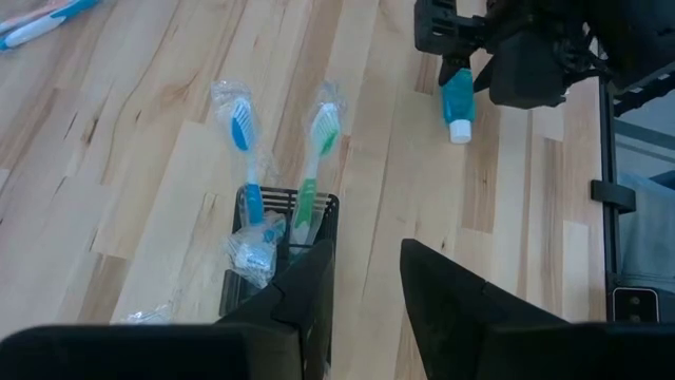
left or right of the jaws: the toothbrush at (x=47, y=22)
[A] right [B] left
B
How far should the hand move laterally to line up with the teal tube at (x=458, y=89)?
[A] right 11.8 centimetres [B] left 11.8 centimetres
A
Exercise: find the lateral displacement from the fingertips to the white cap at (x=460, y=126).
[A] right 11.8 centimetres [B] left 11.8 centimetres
A
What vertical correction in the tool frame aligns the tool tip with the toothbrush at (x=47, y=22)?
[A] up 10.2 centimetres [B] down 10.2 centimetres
A
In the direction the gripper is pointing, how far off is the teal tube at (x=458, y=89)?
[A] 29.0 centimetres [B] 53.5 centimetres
A
